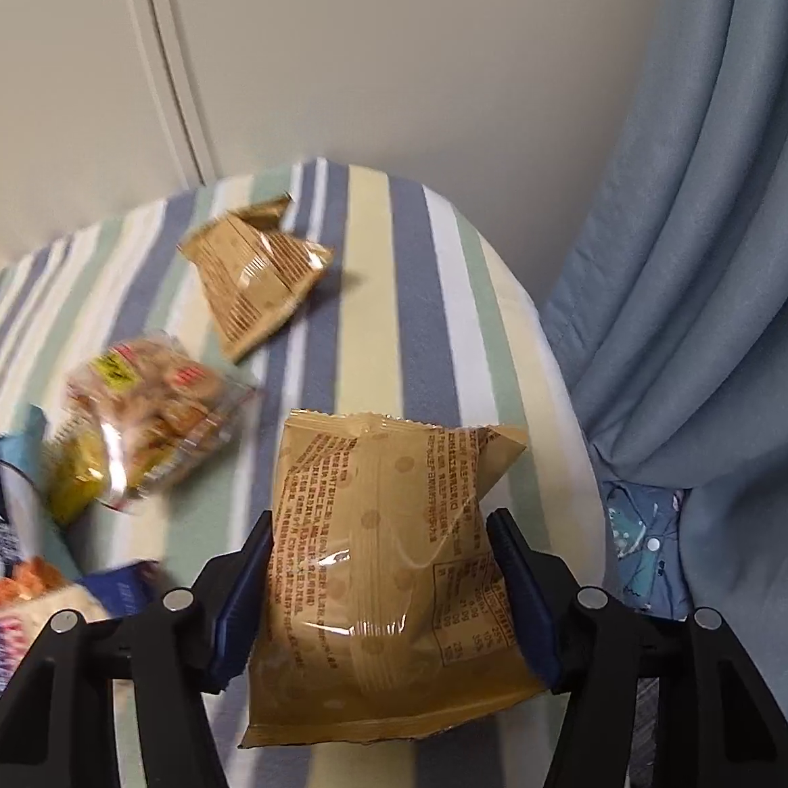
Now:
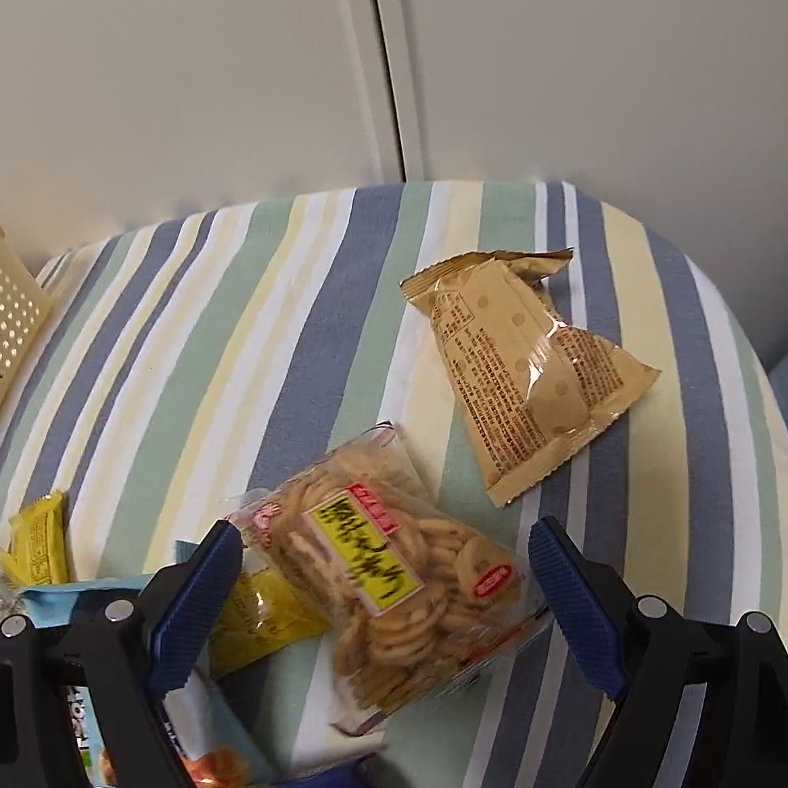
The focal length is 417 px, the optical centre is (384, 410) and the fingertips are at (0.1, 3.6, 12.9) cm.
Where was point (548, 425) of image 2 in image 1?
[260, 302]
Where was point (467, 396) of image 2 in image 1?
[211, 301]
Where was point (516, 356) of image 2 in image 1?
[233, 262]
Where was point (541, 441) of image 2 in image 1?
[256, 314]
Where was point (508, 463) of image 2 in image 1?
[236, 335]
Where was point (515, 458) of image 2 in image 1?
[240, 330]
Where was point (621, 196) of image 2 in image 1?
[383, 158]
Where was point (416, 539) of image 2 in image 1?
[149, 366]
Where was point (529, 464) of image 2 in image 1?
[252, 333]
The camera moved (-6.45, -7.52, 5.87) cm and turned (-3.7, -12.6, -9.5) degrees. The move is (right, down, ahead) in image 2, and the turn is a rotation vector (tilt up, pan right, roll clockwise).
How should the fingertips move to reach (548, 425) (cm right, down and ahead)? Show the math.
In image 1: (260, 302)
Lens distortion: too large to triangulate
Depth ≈ 13.5 cm
Right of the camera ≈ 5.6 cm
Down from the camera ≈ 0.5 cm
Offset = (right, down, depth) - fingertips = (5.6, 0.5, 13.5) - (0.1, 3.6, 12.9) = (5.5, -3.1, 0.6) cm
Between the fingers? no
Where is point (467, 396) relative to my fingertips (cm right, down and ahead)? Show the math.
In image 1: (211, 301)
Lens distortion: too large to triangulate
Depth ≈ 15.2 cm
Right of the camera = (x - centre x) · depth / focal length = (467 - 384) · 15.2 / 417 = 3.0 cm
Down from the camera = (y - centre y) · depth / focal length = (396 - 410) · 15.2 / 417 = -0.5 cm
Offset = (right, down, depth) - fingertips = (3.0, -0.5, 15.2) - (0.1, 3.6, 12.9) = (2.9, -4.1, 2.3) cm
Between the fingers? no
